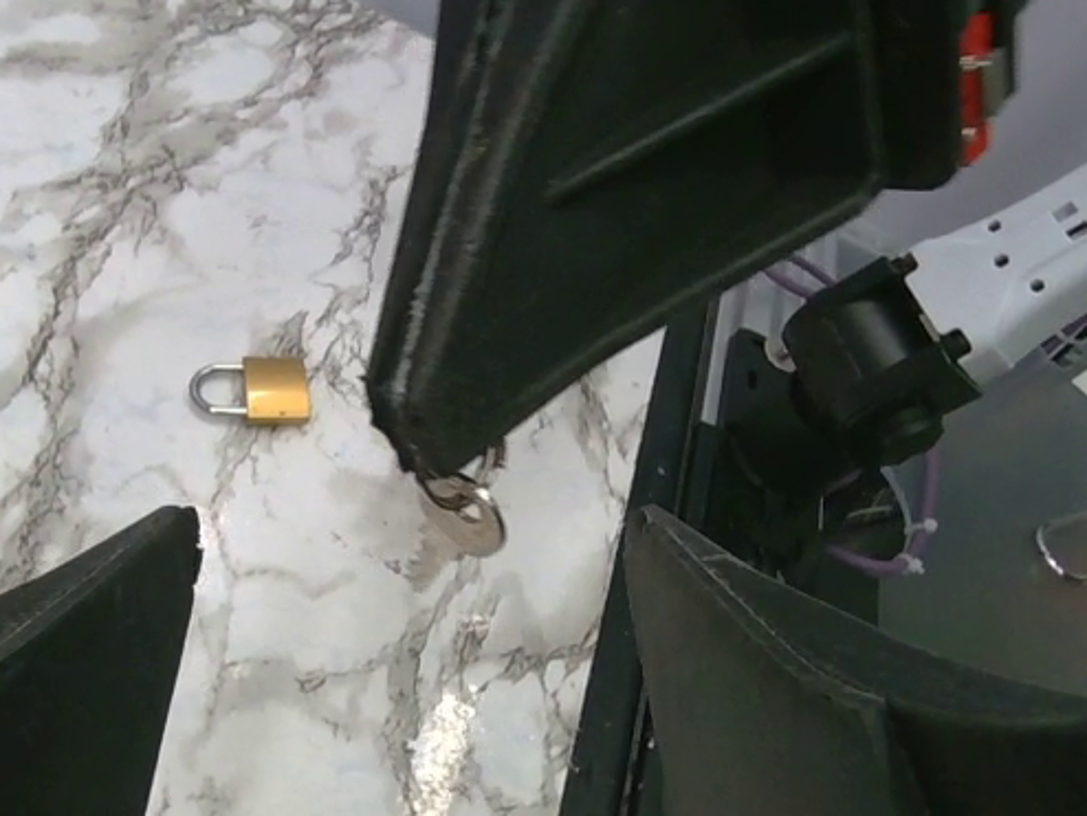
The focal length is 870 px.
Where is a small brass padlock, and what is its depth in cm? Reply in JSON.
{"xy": [276, 379], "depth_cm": 43.3}
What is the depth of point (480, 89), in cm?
10.8
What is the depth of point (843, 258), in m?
0.68
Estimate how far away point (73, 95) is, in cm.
50.6
